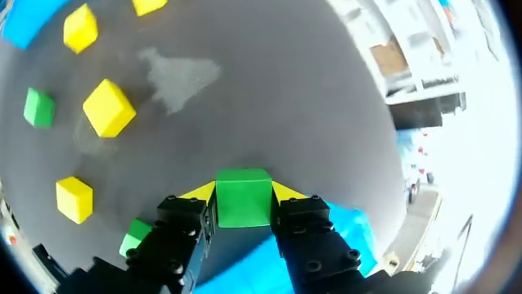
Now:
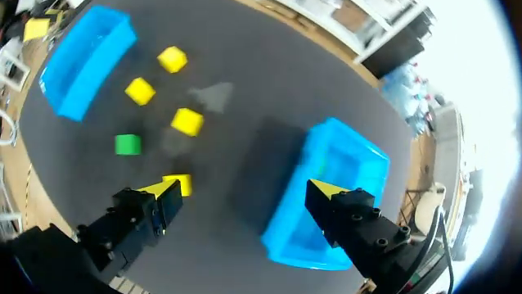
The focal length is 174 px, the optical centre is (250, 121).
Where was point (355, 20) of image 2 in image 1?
[391, 65]
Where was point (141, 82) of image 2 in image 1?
[86, 13]
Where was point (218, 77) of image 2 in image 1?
[201, 47]
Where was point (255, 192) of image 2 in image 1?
hidden
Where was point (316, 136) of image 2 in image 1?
hidden
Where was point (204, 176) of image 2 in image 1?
[115, 205]
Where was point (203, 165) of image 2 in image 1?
[116, 189]
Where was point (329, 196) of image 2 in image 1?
on the gripper
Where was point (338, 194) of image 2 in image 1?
on the gripper
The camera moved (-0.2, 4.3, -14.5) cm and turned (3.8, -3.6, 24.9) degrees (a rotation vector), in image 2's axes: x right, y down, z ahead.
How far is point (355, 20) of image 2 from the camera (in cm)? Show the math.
Same point in image 1: (391, 65)
Lens distortion: too large to triangulate
Depth by eye ~ 111.8 cm
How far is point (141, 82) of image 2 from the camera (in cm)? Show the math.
Same point in image 1: (86, 13)
Lens distortion: too large to triangulate
Depth by eye ~ 24.0 cm
